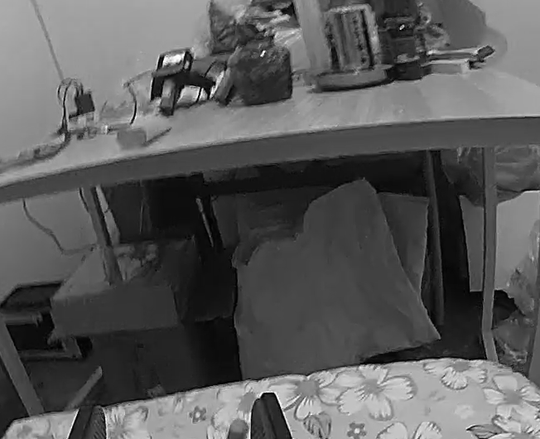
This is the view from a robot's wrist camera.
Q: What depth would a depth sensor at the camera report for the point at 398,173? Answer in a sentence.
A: The distance between the camera and the point at 398,173 comes out to 4.9 feet.
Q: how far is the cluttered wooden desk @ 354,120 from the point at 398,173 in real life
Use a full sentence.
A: A straight line from the point at 398,173 to the cluttered wooden desk @ 354,120 would be 2.7 feet long.
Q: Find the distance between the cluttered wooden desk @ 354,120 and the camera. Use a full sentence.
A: The cluttered wooden desk @ 354,120 appears at a camera distance of 2.3 feet.
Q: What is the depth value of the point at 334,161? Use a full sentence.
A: The point at 334,161 has a depth from the camera of 5.3 feet.
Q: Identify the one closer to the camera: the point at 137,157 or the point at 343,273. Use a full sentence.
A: The nearer to the camera, of the point at 137,157 and the point at 343,273, is the point at 137,157.
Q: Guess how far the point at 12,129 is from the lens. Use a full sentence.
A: Relative to the camera, the point at 12,129 sits at a depth of 6.0 feet.
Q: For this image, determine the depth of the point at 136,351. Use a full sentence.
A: Looking through the camera, the point at 136,351 is about 3.6 feet away.
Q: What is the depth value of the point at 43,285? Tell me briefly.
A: The point at 43,285 sits 5.6 feet from the camera.
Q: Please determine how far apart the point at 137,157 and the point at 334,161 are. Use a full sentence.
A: The point at 137,157 and the point at 334,161 are 3.2 feet apart.
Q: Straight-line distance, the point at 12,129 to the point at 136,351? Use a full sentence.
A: The distance from the point at 12,129 to the point at 136,351 is 4.0 feet.
